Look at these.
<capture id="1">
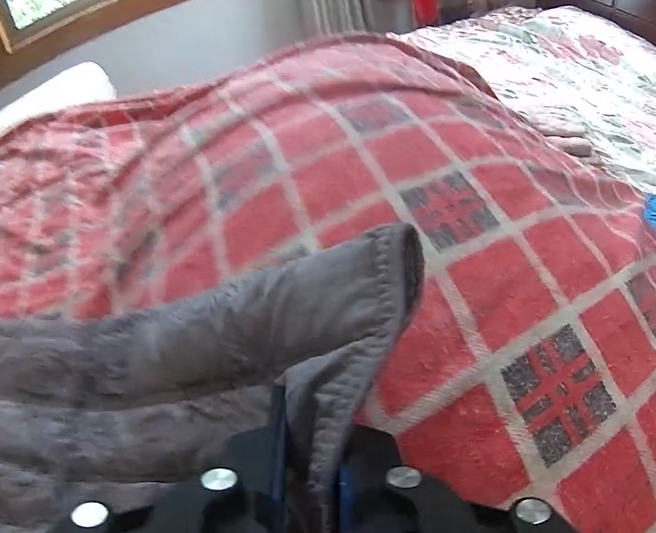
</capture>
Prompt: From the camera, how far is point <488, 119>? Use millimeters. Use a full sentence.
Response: Looking through the camera, point <488, 119> is about 290 mm away.

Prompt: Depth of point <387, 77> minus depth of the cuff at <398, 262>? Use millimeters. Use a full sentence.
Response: The depth offset of point <387, 77> relative to the cuff at <398, 262> is 199 mm.

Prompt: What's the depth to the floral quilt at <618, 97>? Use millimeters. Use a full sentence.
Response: From the viewpoint of this photo, the floral quilt at <618, 97> is 1018 mm away.

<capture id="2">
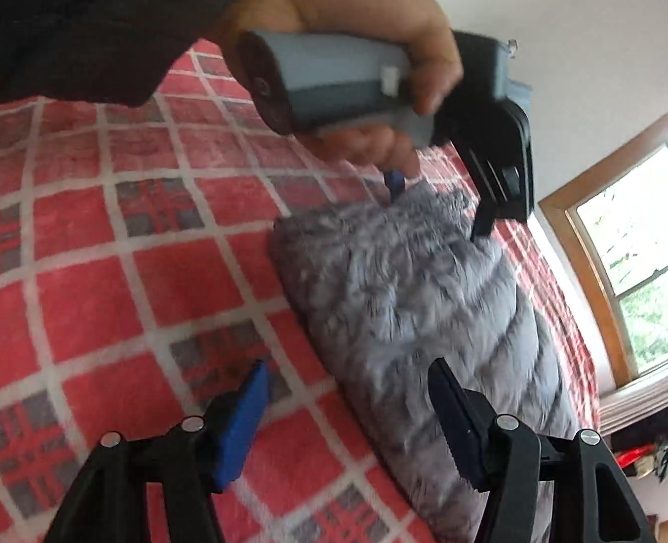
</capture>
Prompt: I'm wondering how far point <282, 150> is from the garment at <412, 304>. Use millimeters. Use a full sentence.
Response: Measured point to point, the garment at <412, 304> and point <282, 150> are 143 mm apart.

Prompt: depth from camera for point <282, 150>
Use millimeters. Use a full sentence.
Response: Seen from the camera, point <282, 150> lies at a depth of 208 mm.

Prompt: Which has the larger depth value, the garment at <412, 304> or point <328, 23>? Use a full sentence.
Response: Between the garment at <412, 304> and point <328, 23>, the more distant from the lens is the garment at <412, 304>.

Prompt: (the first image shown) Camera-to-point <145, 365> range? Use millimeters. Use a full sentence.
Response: As far as I can tell, point <145, 365> is 176 mm from the camera.

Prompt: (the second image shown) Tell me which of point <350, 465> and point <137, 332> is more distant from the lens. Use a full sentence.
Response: Of point <350, 465> and point <137, 332>, the more remote from the camera is point <350, 465>.

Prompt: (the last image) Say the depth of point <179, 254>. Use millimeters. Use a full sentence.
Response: Point <179, 254> has a depth from the camera of 124 mm.

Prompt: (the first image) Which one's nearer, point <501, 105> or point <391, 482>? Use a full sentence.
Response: Of point <391, 482> and point <501, 105>, the one nearer the lens is point <391, 482>.

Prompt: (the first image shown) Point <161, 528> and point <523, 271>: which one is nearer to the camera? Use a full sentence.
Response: Checking point <161, 528> against point <523, 271>, the one with less depth is point <161, 528>.

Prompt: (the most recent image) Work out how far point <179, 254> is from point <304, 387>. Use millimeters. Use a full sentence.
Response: The Euclidean distance from point <179, 254> to point <304, 387> measures 82 mm.

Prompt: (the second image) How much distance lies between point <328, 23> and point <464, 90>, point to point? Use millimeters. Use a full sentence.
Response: Taking depth into account, point <328, 23> and point <464, 90> are 96 mm apart.

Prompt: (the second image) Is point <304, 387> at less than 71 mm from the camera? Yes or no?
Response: no

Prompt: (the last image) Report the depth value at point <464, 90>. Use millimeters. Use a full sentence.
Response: Seen from the camera, point <464, 90> lies at a depth of 133 mm.

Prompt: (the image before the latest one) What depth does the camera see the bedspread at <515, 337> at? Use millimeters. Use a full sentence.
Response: From where the picture was taken, the bedspread at <515, 337> is about 157 mm away.

